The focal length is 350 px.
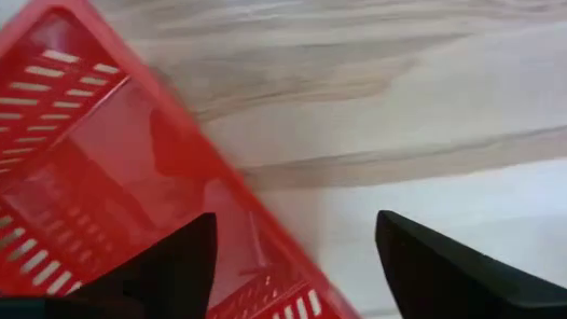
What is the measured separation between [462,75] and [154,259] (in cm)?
14.6

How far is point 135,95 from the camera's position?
147 millimetres

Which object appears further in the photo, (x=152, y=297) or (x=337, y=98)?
(x=337, y=98)

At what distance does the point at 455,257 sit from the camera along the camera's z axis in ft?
0.246

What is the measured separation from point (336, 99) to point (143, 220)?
0.105 m

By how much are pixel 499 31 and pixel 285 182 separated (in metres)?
0.111

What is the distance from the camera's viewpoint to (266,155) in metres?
0.159

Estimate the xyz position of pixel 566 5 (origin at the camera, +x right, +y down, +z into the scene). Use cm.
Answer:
(11.6, -6.3, 15.1)

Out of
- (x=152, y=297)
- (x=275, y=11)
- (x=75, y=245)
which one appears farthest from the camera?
(x=75, y=245)

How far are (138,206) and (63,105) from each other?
5.5 cm

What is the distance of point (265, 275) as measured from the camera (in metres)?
0.170

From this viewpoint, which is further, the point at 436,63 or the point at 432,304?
the point at 436,63

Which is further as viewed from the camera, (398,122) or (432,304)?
(398,122)

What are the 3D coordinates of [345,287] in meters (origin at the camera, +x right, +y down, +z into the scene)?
(0.032, 0.066, 0.179)

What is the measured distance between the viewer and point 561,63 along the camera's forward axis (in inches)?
6.16

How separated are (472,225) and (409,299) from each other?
0.106 m

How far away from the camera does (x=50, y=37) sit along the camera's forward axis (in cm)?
9.1

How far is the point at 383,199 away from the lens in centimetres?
16.8

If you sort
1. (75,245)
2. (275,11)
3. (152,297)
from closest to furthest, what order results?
(152,297), (275,11), (75,245)

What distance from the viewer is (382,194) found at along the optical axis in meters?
0.167

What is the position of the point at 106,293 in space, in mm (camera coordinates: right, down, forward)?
(-30, 23, 57)

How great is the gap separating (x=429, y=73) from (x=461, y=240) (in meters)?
0.084

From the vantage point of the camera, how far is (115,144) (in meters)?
0.152
